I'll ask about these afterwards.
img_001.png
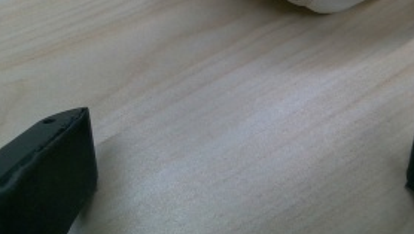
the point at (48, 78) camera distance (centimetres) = 12.7
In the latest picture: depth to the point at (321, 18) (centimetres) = 13.4
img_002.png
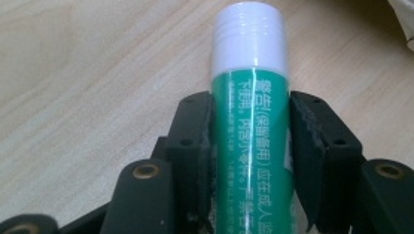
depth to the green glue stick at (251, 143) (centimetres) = 8.6
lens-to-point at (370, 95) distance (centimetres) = 12.4
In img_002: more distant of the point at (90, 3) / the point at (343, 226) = point at (90, 3)
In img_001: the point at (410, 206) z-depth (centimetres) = 10.7
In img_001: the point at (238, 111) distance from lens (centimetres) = 12.0
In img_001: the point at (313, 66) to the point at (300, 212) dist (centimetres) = 5.6
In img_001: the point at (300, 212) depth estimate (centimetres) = 10.7
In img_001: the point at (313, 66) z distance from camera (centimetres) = 12.6
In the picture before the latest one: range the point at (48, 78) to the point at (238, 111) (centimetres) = 7.5
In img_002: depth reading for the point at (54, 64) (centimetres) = 12.2
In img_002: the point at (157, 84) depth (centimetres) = 12.1
